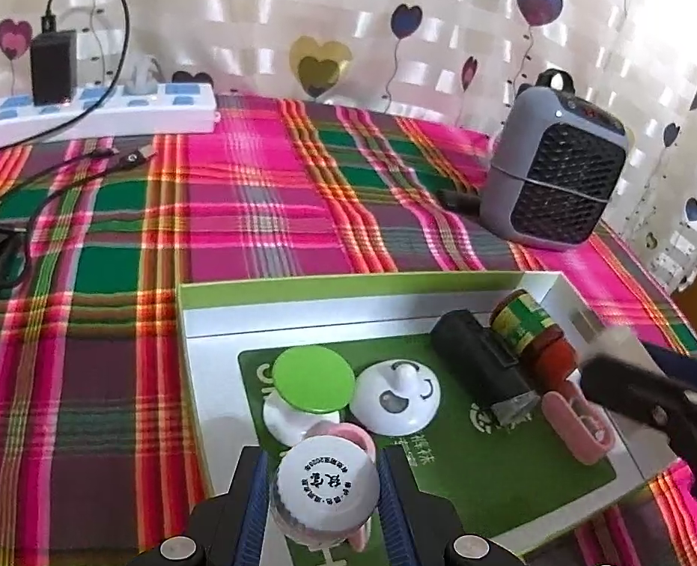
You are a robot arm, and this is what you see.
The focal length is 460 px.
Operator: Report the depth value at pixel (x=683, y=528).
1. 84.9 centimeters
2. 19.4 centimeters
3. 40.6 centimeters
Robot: 2
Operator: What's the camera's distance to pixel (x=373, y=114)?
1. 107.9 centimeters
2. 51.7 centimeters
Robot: 2
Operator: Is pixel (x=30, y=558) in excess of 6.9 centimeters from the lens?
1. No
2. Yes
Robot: 2
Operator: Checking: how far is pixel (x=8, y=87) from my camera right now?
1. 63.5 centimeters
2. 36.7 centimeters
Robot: 2
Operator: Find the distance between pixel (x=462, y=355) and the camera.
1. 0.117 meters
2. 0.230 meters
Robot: 2
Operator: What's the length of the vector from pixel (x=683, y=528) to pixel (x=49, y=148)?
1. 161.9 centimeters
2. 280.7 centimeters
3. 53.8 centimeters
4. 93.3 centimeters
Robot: 3
